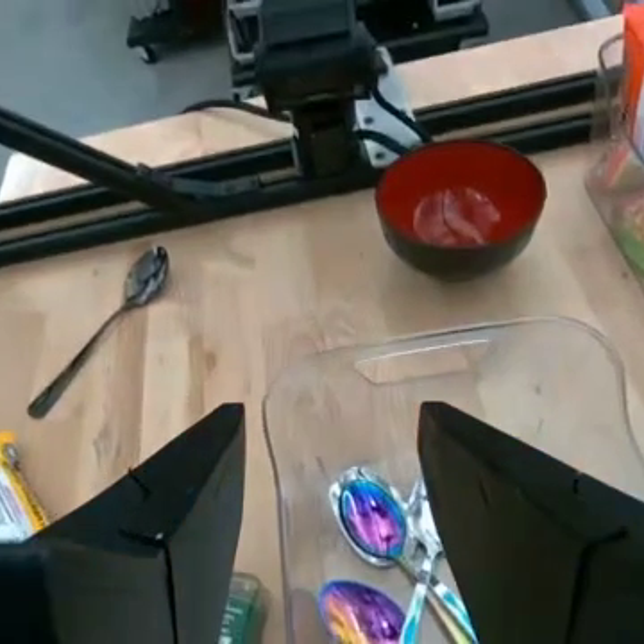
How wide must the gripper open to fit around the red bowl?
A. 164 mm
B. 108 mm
B. 108 mm
